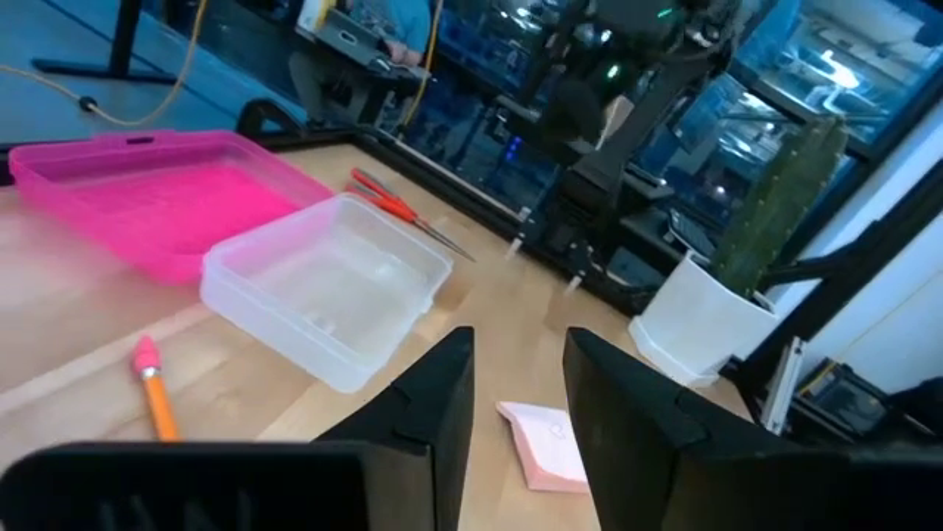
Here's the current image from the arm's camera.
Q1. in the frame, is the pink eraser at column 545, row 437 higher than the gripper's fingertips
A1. no

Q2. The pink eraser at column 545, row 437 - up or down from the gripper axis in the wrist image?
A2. down

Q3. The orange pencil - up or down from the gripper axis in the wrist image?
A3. down

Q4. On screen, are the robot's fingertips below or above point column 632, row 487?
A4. above

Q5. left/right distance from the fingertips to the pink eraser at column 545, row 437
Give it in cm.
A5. right 4.4

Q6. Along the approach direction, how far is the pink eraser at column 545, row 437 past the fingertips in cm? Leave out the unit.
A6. 20.7

